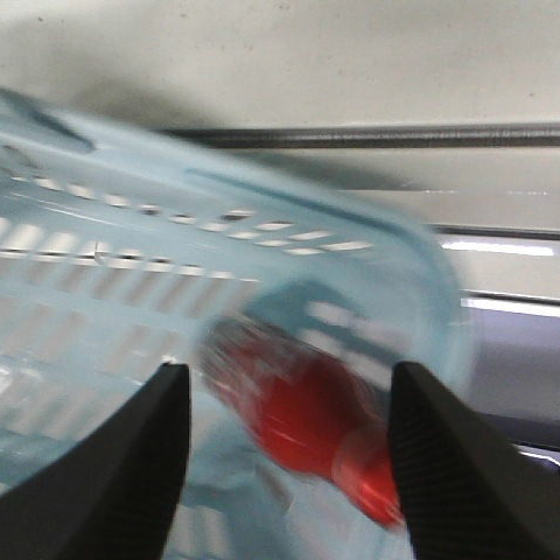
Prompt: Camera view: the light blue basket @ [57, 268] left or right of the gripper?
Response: Left.

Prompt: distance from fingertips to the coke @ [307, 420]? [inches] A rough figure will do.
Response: 4 inches.

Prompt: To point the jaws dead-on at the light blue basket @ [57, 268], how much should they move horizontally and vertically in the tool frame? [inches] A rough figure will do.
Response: Left 5 inches, down 2 inches.

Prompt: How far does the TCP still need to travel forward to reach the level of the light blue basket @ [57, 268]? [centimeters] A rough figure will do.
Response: 21 centimeters.

